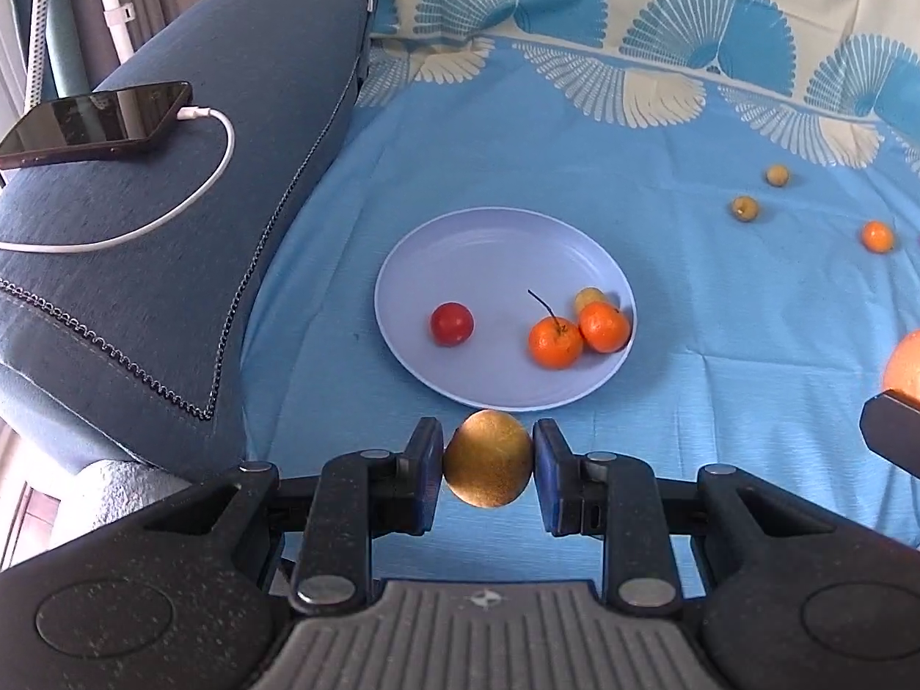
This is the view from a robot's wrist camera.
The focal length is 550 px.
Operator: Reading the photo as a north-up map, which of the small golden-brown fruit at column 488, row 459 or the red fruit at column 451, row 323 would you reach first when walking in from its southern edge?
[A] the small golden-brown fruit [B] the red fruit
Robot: A
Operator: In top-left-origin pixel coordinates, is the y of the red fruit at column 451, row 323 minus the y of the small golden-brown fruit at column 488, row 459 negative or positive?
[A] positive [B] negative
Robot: B
